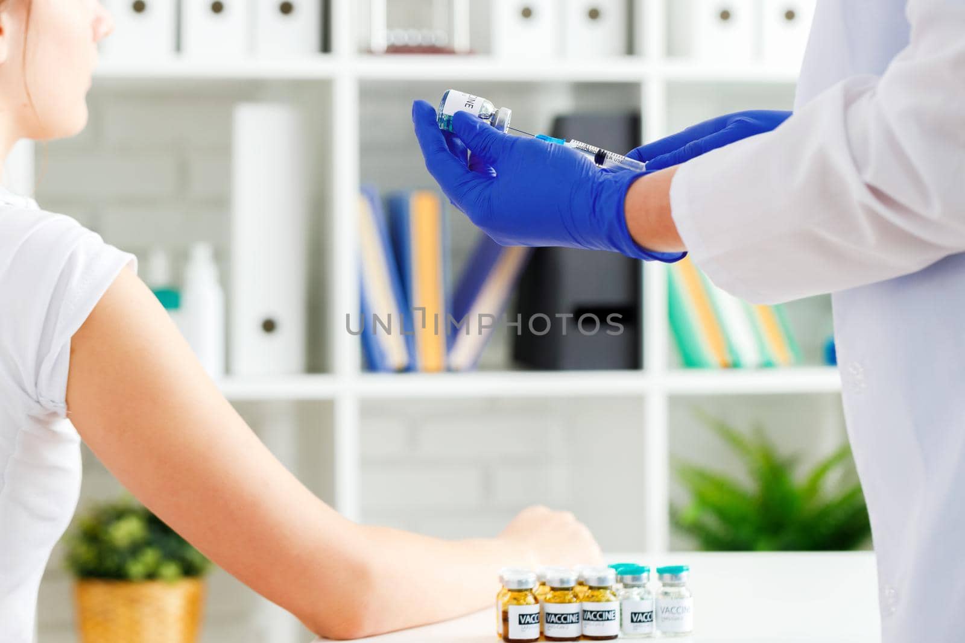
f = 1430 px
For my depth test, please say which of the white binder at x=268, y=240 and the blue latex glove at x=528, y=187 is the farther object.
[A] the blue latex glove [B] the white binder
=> [B]
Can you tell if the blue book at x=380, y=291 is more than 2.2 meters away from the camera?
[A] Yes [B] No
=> [B]
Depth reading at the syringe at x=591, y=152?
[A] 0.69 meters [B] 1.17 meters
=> [B]
